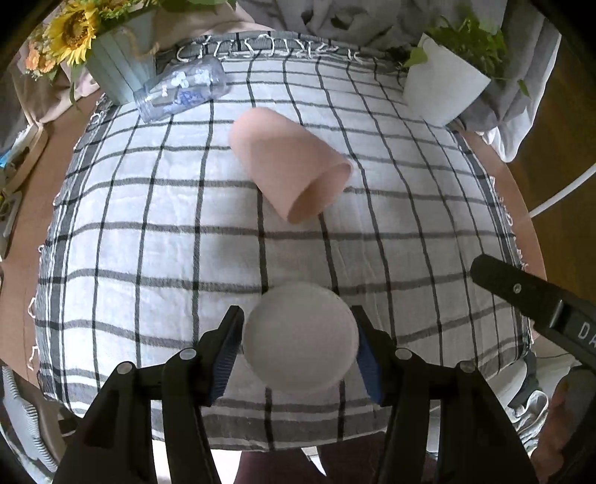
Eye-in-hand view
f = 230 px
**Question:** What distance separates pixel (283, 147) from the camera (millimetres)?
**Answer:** About 164 mm.

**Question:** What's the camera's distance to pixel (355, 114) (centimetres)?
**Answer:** About 28 cm.

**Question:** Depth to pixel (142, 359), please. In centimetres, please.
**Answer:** About 15 cm.

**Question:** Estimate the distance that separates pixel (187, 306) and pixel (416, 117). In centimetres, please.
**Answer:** About 45 cm.

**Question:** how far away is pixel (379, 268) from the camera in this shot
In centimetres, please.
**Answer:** About 21 cm.

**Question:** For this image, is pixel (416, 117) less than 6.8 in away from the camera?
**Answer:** Nope.

